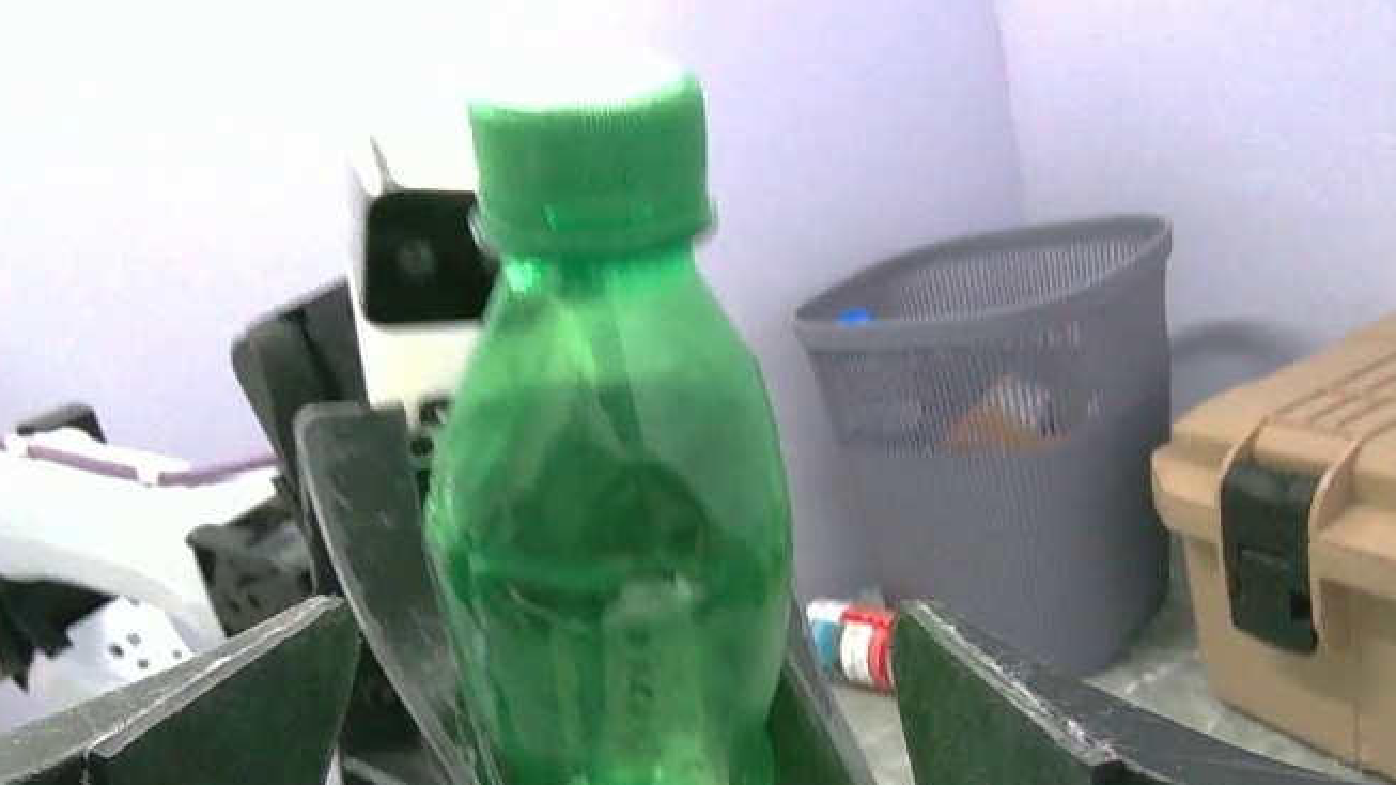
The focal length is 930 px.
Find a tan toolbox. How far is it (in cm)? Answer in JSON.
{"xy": [1352, 478], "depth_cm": 46.8}
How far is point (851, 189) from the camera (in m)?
0.832
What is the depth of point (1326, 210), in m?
0.651
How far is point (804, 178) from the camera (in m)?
0.812
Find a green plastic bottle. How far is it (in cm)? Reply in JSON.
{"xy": [608, 531], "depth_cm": 12.8}
